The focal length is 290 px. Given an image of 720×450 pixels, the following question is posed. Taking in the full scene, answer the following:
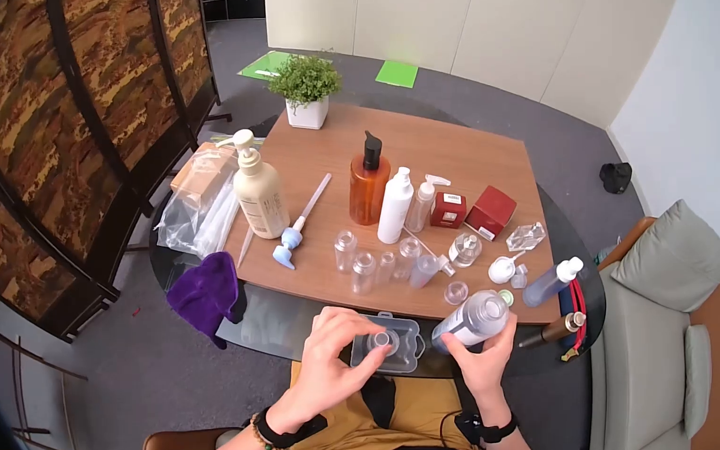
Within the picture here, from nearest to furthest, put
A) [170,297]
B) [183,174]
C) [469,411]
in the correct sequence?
[469,411] → [170,297] → [183,174]

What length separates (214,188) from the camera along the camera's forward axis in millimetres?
580

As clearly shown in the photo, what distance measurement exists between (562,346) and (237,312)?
65.5cm

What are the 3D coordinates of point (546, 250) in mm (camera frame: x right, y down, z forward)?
(428, 68, 569)

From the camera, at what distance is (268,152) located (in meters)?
0.696

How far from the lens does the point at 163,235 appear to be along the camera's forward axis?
50.2cm

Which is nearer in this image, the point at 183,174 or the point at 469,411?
the point at 469,411

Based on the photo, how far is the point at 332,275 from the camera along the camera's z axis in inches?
20.34

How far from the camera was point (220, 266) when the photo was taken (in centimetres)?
49.8

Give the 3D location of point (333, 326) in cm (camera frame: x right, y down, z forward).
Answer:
(-3.1, 11.4, 31.3)

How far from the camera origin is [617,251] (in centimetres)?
84.0

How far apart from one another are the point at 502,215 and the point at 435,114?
1.528 feet

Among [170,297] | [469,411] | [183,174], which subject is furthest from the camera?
[183,174]

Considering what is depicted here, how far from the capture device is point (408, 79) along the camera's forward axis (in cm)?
227.8

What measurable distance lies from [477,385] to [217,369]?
3.152ft

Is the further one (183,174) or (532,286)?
(183,174)

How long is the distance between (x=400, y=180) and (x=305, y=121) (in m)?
0.406

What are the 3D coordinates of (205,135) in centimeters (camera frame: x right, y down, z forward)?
(-101.1, -54.9, 161.4)

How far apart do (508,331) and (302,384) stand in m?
0.284

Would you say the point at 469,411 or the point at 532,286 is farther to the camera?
the point at 532,286

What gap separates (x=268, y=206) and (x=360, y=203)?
0.190 m

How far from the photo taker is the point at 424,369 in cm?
51.9

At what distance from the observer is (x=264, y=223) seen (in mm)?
491
